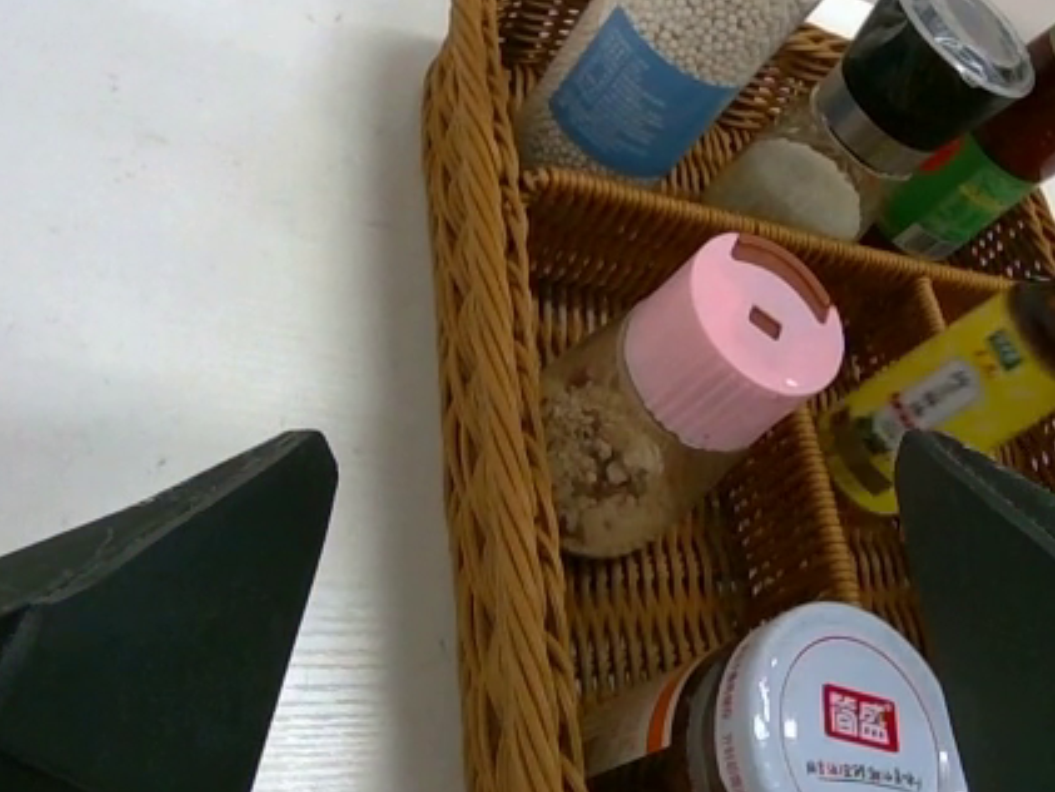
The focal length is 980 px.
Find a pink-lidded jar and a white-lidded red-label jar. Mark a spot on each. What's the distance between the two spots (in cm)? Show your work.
Pink-lidded jar: at (655, 404), depth ≈ 24.7 cm
White-lidded red-label jar: at (778, 783), depth ≈ 19.2 cm
Difference in the image plane ≈ 7.5 cm
Depth difference = 24.7 − 19.2 = 5.5 cm
Total distance = √(difference in the image plane² + depth difference²) = √(7.5² + 5.5²) = 9.3 cm
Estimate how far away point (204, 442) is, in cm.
27.4
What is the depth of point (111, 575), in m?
0.091
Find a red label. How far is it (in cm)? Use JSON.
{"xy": [855, 718], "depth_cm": 21.0}
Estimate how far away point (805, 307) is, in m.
0.251
